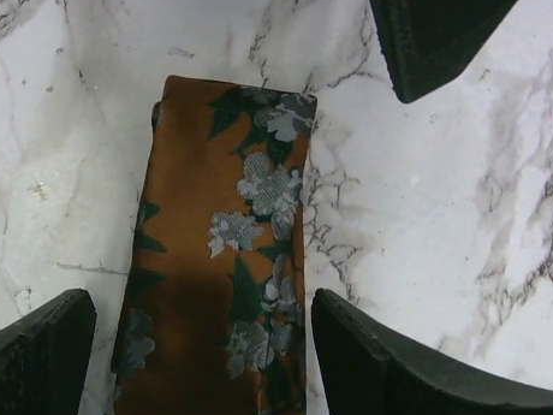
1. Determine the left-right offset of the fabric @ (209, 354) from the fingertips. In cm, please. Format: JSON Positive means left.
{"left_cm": -0.4}
